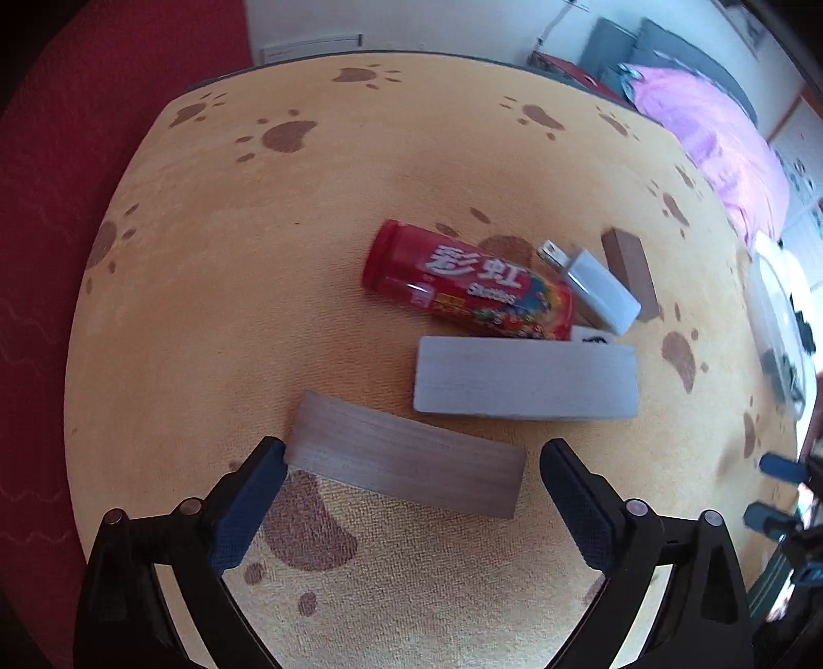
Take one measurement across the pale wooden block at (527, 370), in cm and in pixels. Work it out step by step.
True size ≈ 3.0 cm
Opposite edges: (525, 419), (529, 340)
Apparent size = √((529 - 525)² + (419 - 340)²) = 79 px
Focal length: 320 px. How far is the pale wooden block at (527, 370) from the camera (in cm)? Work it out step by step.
Depth = focal length × true size / apparent size = 320 × 3.0 / 79 = 12.2 cm
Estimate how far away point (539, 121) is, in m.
0.213
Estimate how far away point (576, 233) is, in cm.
17.2
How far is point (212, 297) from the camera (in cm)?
13.2
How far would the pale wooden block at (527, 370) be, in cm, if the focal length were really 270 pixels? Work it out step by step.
Depth = focal length × true size / apparent size = 270 × 3.0 / 79 = 10.3 cm
